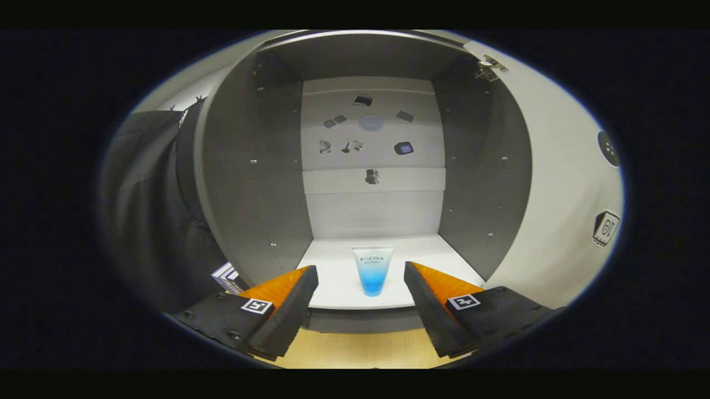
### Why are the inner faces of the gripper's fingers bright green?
They aren't green; the coloured parts of the fingers are orange.

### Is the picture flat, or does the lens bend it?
Strongly curved, fisheye view with dark edges.

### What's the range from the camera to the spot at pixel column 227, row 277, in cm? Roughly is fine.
approximately 40 cm

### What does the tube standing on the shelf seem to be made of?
It looks like it is made of plastic.

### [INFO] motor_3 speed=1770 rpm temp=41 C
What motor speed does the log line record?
The log line records a motor speed of 1770 rpm.

